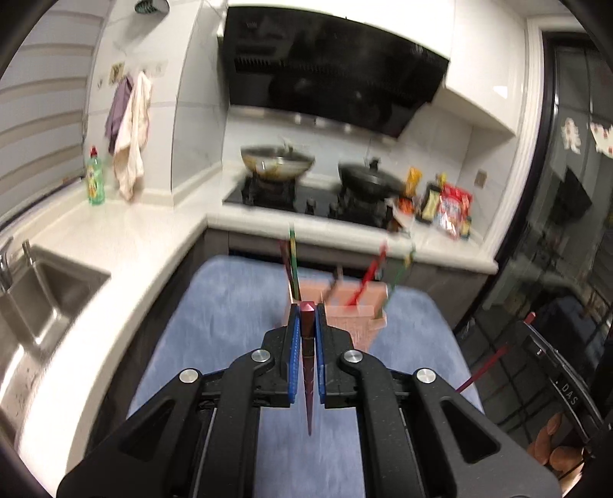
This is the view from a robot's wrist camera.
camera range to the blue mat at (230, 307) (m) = 0.487
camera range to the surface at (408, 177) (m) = 1.248
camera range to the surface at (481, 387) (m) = 1.070
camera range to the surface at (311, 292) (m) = 0.404
